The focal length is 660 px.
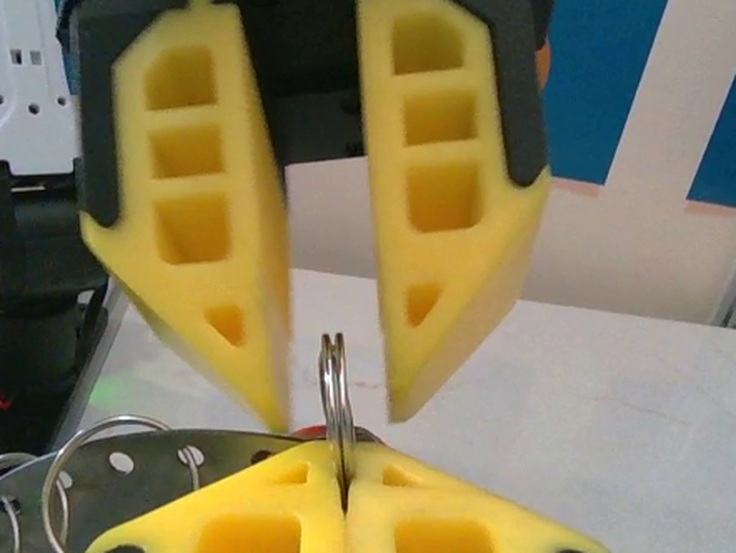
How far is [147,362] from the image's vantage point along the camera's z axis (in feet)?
1.579

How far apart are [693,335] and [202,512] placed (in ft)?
2.546

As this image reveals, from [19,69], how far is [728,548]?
0.523m

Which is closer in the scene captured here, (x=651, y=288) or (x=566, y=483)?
(x=566, y=483)

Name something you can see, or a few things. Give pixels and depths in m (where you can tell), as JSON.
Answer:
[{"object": "upright keyring", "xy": [337, 372]}, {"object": "table", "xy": [675, 382], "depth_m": 0.636}]

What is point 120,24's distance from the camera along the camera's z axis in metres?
0.099

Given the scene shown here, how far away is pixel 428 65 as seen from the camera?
4.13 inches

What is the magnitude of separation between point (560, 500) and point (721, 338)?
422 millimetres

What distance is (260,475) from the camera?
0.264ft

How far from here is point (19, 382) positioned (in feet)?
1.296

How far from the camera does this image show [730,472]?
520 mm

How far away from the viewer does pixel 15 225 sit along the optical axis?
1.115 ft

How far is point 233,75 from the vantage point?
97 millimetres

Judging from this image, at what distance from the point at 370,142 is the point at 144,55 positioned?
3.8 cm

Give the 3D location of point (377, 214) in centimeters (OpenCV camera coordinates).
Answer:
(0.1, -0.9, 9.2)

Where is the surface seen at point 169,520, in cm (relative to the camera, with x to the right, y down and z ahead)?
(-2.1, 2.6, 7.0)

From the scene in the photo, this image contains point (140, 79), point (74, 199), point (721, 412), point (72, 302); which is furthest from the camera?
point (721, 412)

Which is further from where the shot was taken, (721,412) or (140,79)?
(721,412)
